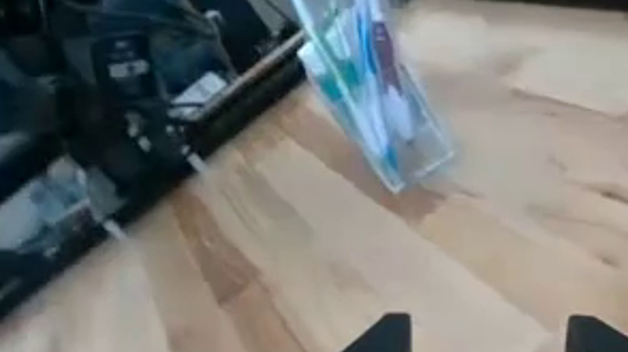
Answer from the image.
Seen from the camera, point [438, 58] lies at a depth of 615 millimeters.
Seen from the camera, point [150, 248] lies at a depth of 654 millimeters.
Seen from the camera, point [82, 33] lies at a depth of 595 millimeters.
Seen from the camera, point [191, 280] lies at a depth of 557 millimeters.
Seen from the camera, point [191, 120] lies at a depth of 809 millimeters.
